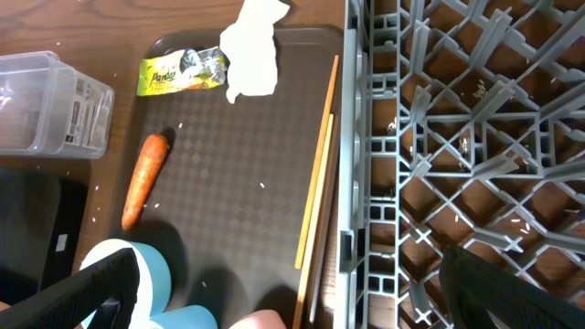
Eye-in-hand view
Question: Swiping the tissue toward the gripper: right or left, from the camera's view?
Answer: Right.

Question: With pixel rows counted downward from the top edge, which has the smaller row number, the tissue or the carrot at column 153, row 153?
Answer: The tissue.

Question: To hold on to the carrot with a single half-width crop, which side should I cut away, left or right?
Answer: Right.

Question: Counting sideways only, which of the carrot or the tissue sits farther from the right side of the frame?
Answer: The carrot.

